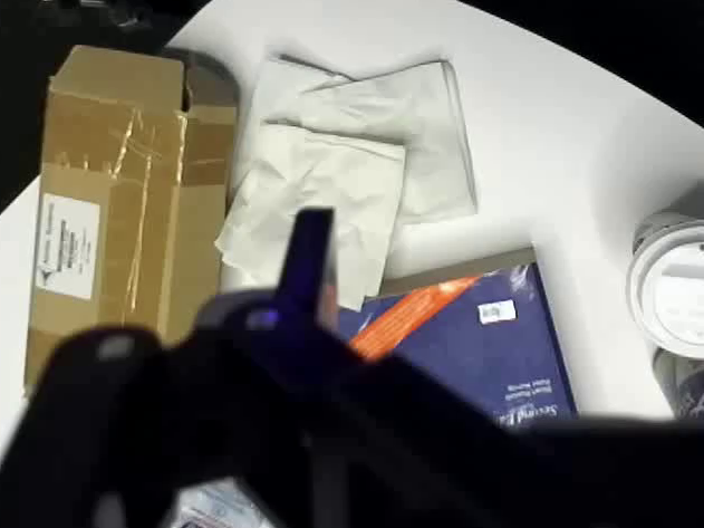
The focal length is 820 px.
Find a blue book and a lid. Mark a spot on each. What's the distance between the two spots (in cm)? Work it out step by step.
Blue book: at (480, 345), depth ≈ 63.0 cm
Lid: at (698, 280), depth ≈ 51.4 cm
Difference across the image ≈ 14.4 cm
Depth difference = 63.0 - 51.4 = 11.6 cm
Straight-line distance = √(difference across the image² + depth difference²) = √(14.4² + 11.6²) = 18.5 cm
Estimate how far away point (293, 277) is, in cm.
12.8
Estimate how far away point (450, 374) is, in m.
0.633
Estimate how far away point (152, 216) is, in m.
0.611
